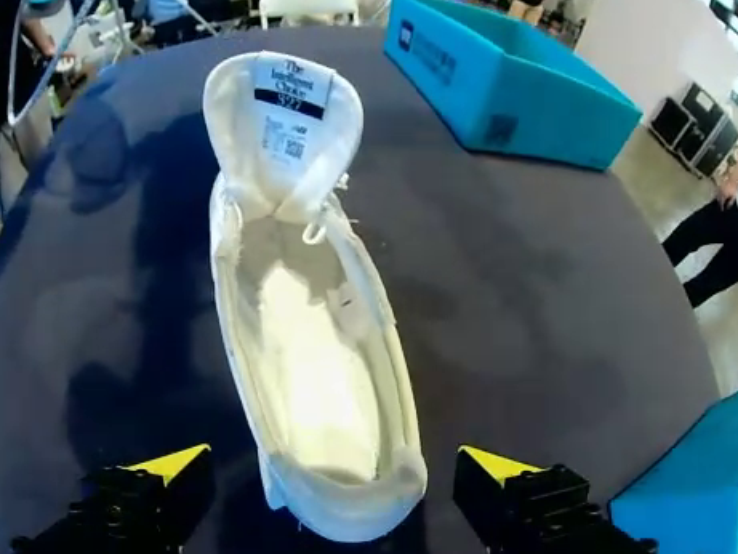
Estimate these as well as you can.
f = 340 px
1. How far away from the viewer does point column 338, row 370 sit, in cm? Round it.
Approximately 20 centimetres.
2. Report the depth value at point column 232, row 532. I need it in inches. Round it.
Approximately 6 inches.
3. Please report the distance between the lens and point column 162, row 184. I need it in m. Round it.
Approximately 0.30 metres.
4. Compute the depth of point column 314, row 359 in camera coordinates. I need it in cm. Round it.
Approximately 20 centimetres.
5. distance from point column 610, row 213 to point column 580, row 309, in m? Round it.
Approximately 0.22 metres.
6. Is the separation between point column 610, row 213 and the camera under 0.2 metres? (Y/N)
N.
